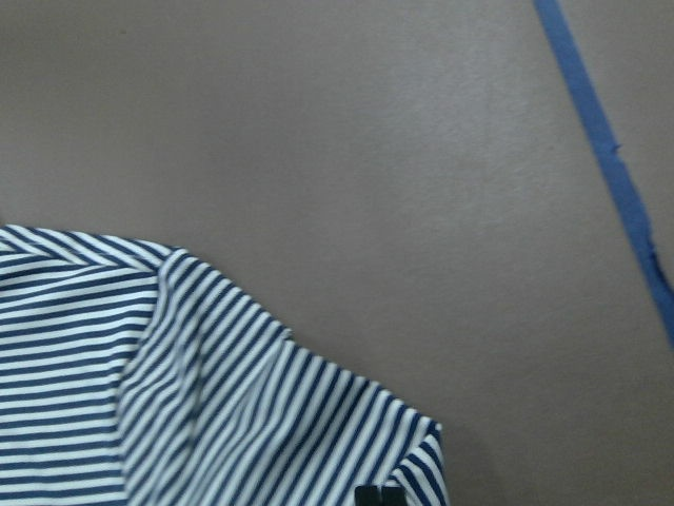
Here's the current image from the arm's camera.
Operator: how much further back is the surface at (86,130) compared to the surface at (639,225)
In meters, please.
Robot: 0.076 m.
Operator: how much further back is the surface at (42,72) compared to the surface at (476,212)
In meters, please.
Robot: 0.079 m.
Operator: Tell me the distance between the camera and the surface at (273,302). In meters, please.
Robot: Maybe 0.216 m.
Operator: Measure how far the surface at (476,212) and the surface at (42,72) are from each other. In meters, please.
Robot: Just about 0.260 m.
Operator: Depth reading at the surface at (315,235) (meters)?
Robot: The depth is 0.219 m.
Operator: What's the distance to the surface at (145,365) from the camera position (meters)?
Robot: The surface at (145,365) sits about 0.213 m away.
